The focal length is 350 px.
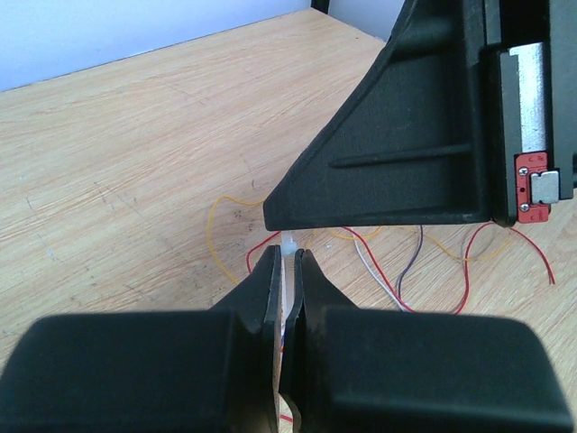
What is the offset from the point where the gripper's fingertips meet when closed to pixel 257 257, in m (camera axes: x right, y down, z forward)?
(-0.022, 0.017, 0.163)

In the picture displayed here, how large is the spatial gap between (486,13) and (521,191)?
0.05 m

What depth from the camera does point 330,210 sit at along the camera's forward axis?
0.449ft

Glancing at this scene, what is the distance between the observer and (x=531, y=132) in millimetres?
97

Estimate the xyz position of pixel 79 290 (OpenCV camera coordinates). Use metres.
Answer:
(-0.167, 0.058, 0.279)

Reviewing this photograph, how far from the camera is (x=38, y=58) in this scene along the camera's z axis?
1.577 ft

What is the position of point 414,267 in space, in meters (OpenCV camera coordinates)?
(0.113, 0.045, 0.319)

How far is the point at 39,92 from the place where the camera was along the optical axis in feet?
1.47

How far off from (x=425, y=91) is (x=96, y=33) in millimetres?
559

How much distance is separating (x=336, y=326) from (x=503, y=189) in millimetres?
92

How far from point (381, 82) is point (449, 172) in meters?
0.04

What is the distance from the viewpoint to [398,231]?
0.34 metres

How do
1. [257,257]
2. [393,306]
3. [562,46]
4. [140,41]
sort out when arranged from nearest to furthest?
[562,46] → [393,306] → [257,257] → [140,41]

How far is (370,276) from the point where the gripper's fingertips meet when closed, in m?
0.18

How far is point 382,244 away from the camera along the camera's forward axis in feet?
1.09

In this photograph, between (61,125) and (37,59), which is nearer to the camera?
(61,125)

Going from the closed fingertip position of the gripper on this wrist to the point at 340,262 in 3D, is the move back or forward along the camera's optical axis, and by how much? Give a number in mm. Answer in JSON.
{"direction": "forward", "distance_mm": 167}

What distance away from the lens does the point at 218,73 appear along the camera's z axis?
0.51 metres

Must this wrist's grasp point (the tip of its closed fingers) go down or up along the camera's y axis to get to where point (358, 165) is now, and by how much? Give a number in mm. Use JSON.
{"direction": "up", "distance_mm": 37}

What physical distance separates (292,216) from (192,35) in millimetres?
594

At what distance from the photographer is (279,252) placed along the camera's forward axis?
5.33 inches

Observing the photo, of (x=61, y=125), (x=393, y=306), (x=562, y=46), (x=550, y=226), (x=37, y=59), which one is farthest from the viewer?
(x=37, y=59)

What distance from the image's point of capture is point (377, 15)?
27.16 inches

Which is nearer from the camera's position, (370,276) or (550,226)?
(370,276)

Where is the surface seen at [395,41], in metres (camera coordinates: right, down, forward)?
(0.035, -0.057, 0.114)

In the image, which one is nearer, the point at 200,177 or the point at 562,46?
the point at 562,46

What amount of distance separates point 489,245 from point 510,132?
283 millimetres
